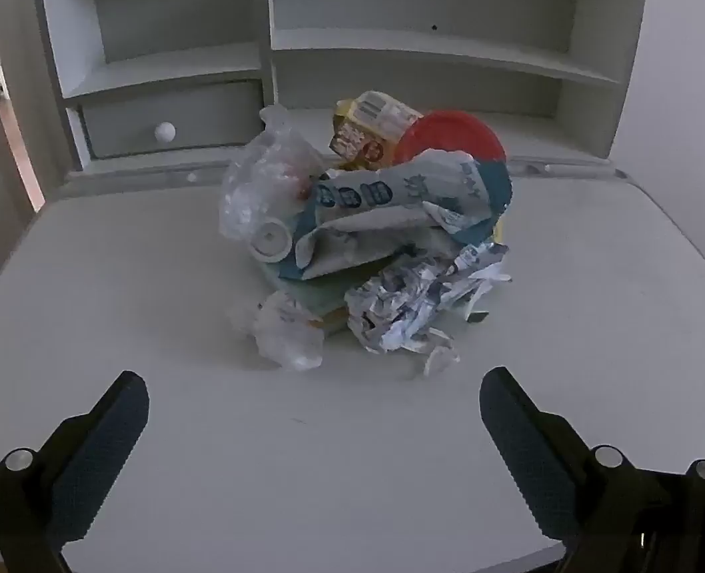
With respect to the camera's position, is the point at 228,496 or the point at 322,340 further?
the point at 322,340

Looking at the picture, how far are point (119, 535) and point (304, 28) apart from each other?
1.875 ft

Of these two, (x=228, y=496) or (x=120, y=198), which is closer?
(x=228, y=496)

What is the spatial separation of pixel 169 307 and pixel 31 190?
0.579 m

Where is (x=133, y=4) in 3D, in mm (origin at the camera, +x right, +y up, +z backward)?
(-288, 380, -396)

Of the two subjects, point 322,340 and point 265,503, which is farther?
point 322,340

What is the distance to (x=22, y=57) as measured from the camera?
0.412 meters

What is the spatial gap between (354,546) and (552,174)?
1.530ft

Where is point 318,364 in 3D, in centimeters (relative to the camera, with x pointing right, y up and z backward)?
(-2.0, -4.7, -24.3)

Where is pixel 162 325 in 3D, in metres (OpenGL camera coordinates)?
(-0.135, -0.030, -0.270)

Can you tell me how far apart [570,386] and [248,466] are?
0.214m

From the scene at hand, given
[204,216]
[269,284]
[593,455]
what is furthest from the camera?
[204,216]

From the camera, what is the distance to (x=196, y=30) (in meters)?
0.446

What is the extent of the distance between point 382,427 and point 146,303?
0.637 feet

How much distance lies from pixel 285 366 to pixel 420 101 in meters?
0.490

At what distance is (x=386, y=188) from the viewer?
0.817 feet

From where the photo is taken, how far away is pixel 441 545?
179 millimetres

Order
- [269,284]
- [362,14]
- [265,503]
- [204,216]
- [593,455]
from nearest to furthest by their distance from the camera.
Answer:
[593,455] → [265,503] → [269,284] → [204,216] → [362,14]

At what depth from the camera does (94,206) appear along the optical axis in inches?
14.60

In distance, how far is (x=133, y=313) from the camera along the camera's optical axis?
0.275m

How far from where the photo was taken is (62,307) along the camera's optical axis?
271 millimetres

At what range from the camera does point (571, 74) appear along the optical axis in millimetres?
427

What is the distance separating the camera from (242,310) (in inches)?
11.24
